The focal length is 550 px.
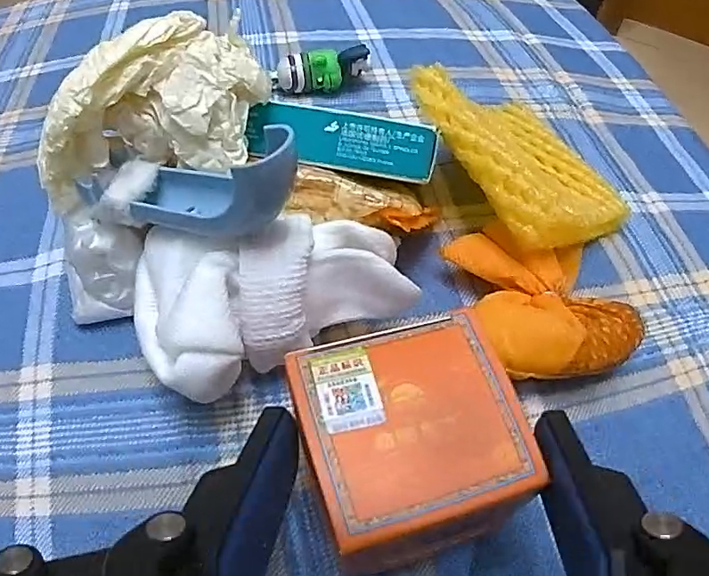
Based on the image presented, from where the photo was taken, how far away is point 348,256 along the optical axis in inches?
5.88

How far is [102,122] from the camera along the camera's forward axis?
13.8cm

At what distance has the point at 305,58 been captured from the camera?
0.238 metres

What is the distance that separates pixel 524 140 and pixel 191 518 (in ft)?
0.634

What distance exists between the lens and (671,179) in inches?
9.41

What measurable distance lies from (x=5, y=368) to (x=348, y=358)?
0.125 m

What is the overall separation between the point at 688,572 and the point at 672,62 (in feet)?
6.600

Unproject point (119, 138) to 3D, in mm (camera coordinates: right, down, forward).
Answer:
(-69, -42, 144)

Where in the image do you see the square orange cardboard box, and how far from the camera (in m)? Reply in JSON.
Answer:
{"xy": [418, 439], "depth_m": 0.101}

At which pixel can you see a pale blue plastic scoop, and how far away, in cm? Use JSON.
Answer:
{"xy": [215, 198], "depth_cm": 13.9}

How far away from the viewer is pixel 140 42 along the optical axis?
0.131 metres

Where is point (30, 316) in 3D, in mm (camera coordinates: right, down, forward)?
(-114, 10, 168)

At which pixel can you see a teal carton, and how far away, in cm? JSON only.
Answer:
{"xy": [357, 141], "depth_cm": 17.4}

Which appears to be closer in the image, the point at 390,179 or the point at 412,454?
the point at 412,454

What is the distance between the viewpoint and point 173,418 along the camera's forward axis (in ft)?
0.501

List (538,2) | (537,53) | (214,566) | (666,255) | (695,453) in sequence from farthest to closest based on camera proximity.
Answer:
1. (538,2)
2. (537,53)
3. (666,255)
4. (695,453)
5. (214,566)

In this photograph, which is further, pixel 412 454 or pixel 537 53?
pixel 537 53

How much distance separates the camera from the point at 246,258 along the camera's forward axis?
0.449ft

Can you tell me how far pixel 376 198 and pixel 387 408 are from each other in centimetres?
7.9

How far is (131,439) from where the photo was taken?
148 millimetres
